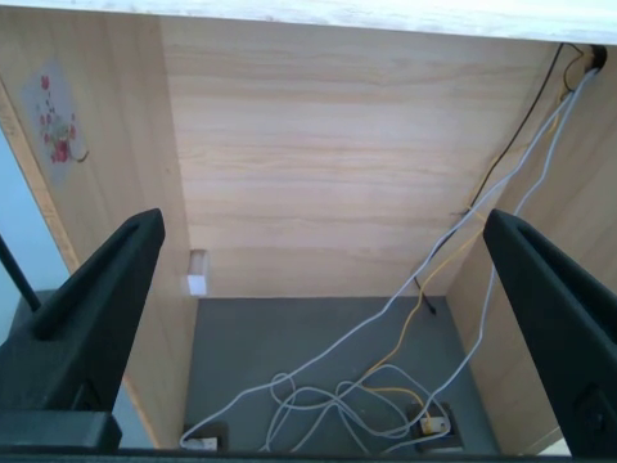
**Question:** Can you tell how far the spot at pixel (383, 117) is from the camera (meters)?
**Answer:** 0.885 meters

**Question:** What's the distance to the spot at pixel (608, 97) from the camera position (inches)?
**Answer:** 30.8 inches

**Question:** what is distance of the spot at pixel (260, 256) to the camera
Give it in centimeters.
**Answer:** 113.8 centimeters

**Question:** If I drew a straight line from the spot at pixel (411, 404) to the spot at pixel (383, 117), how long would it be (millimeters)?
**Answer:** 721 millimeters

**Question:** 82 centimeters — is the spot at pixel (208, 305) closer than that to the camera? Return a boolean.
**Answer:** false

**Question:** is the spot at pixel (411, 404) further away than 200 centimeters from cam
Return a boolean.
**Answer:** false

